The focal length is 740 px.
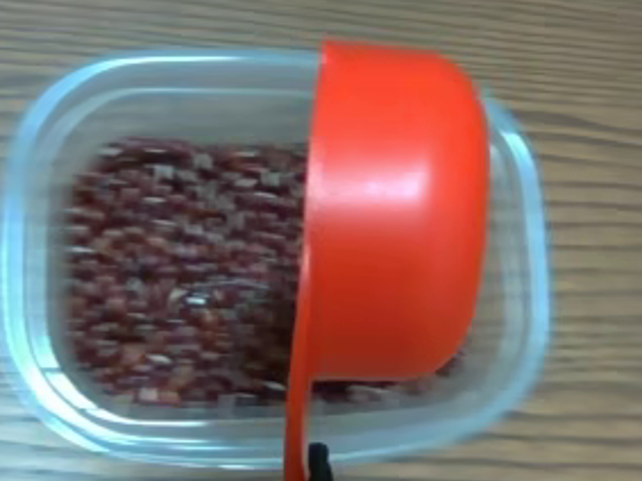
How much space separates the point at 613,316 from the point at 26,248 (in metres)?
0.236

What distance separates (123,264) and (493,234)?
121mm

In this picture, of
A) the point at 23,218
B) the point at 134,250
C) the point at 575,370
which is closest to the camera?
the point at 23,218

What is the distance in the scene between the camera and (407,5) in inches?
12.75

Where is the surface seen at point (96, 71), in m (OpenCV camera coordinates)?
(-0.062, -0.047, 0.208)

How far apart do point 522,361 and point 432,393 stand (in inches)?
1.41

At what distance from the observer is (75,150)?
8.88 inches

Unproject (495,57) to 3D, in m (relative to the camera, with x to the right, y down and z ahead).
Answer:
(0.077, -0.080, 0.328)

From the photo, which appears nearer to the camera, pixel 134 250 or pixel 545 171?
pixel 134 250

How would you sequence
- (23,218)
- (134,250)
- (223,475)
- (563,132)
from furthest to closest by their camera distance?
(563,132)
(223,475)
(134,250)
(23,218)

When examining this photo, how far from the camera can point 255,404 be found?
242 mm

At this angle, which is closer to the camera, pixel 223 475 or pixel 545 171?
pixel 223 475

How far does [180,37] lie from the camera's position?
0.976ft

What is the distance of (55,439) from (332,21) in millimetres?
198

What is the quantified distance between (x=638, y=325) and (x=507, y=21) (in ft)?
0.477

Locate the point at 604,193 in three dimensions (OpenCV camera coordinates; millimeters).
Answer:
(125, -20, 325)

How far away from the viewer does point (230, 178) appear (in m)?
0.253

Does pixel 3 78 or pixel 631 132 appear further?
pixel 631 132

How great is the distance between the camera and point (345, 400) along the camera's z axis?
0.793ft

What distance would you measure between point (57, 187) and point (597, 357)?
0.730 ft

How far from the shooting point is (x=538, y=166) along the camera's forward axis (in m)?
0.320

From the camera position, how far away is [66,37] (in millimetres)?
287

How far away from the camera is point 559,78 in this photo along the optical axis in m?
0.333
